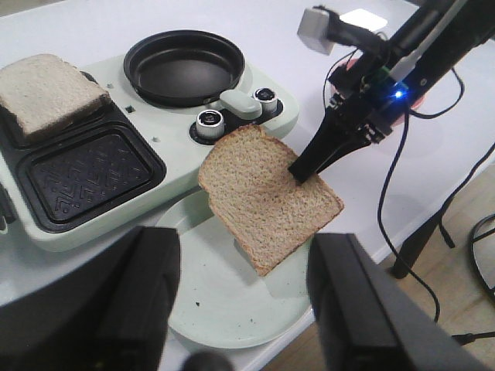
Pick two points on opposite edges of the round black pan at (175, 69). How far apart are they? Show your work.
Physical size ≈ 16.2 cm
Opposite edges: (124, 68), (244, 68)
Size in the image = 244 - 124 = 120 px
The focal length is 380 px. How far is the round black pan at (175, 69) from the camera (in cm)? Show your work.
Distance from the camera = focal length × physical size / size in the image = 380 × 16.2 / 120 = 51.3 cm
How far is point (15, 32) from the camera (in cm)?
70.0
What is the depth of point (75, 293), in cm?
7.7
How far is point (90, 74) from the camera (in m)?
0.53
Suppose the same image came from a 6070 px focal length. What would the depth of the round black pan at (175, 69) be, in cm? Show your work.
Distance from the camera = focal length × physical size / size in the image = 6070 × 16.2 / 120 = 819.5 cm
